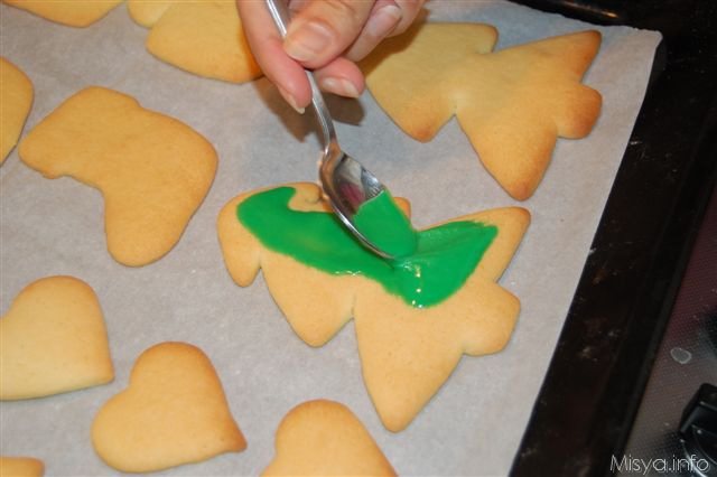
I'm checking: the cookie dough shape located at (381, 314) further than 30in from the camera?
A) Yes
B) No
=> B) No
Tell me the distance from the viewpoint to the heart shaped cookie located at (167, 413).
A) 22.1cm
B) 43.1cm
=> B) 43.1cm
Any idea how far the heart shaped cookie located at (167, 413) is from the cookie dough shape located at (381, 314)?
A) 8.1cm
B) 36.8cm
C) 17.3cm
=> A) 8.1cm
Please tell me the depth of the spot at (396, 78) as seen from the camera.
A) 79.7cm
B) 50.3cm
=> B) 50.3cm
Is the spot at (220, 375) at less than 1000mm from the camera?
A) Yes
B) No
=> A) Yes
